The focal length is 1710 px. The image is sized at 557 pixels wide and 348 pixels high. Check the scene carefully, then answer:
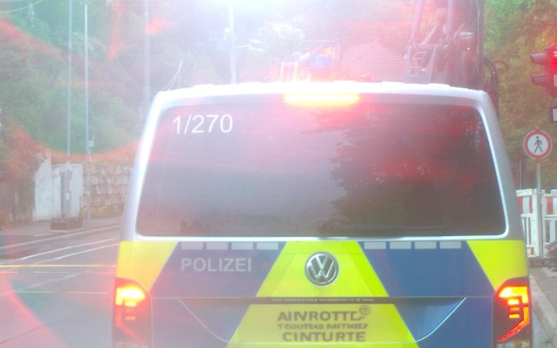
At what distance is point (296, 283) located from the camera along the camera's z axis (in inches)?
276

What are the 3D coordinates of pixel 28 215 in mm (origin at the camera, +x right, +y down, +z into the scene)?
(-6451, 1071, 44286)

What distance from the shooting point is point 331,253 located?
6.99 m

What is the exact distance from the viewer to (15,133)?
4080 centimetres

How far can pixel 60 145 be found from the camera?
46.8 metres

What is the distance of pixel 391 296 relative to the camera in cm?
696

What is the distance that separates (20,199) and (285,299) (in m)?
37.0

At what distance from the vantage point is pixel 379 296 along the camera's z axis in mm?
6971

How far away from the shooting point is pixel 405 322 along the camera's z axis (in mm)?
6993

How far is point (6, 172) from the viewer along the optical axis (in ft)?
134

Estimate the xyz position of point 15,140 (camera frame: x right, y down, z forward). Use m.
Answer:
(-6.65, -0.85, 43.57)

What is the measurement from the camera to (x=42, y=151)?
44812 mm

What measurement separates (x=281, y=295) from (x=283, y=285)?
43 mm

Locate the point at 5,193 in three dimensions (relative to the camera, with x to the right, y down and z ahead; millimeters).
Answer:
(-6461, 474, 40728)
